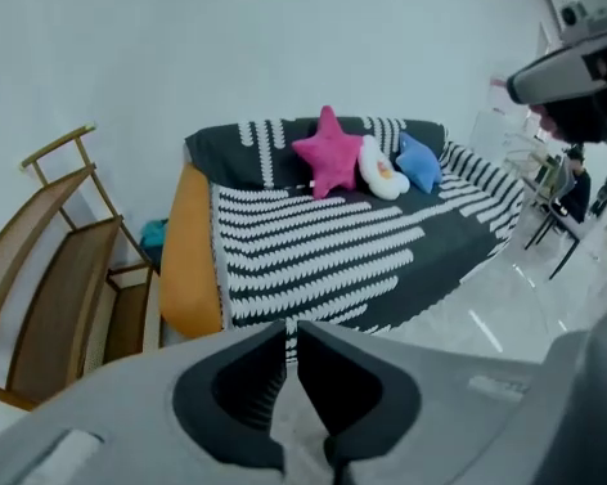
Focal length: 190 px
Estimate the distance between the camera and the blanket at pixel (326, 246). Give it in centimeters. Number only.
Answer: 59.2
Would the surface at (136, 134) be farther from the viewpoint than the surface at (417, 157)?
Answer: No.
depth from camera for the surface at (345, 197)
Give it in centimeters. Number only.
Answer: 77.4
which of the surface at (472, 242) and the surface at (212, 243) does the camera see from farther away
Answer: surface at (472, 242)
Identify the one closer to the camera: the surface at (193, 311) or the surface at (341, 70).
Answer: surface at (193, 311)
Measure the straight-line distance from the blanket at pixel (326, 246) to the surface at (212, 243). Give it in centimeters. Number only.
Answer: 33.1
